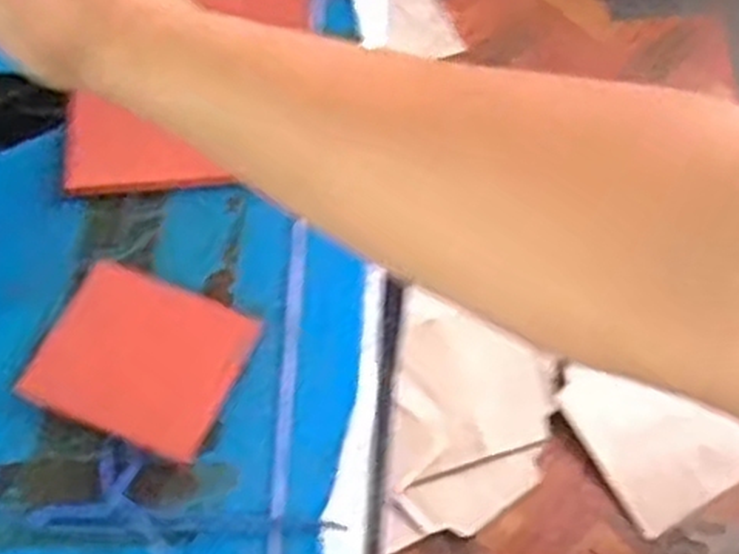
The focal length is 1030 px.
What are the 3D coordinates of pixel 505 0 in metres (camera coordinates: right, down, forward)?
(0.246, -0.500, 1.862)

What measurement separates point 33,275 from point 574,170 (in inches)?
13.62

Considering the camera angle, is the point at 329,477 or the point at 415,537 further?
the point at 415,537

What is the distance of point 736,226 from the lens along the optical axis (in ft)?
0.94

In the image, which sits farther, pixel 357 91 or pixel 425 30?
pixel 425 30

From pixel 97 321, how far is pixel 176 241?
0.06m

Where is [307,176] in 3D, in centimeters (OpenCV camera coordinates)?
(-2.1, -3.4, 35.4)

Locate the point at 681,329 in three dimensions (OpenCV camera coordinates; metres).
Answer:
(0.091, 0.015, 0.299)

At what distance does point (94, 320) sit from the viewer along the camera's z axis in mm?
523

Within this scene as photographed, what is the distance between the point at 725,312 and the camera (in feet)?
0.95

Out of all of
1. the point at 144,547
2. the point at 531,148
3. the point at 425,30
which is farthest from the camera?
the point at 425,30

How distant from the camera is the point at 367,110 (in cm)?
33.2

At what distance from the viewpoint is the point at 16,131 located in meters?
0.38

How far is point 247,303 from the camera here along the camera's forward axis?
52.9cm

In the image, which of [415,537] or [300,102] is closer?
[300,102]

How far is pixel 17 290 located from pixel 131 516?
149 mm

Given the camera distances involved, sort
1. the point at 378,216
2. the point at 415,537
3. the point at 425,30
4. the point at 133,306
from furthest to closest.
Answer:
the point at 425,30
the point at 415,537
the point at 133,306
the point at 378,216

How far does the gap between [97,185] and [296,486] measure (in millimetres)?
202

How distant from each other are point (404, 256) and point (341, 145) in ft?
0.14

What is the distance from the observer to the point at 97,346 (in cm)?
51.8

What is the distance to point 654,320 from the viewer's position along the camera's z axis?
30.2 centimetres

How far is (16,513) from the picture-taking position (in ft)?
1.57

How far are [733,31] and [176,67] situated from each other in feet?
5.64
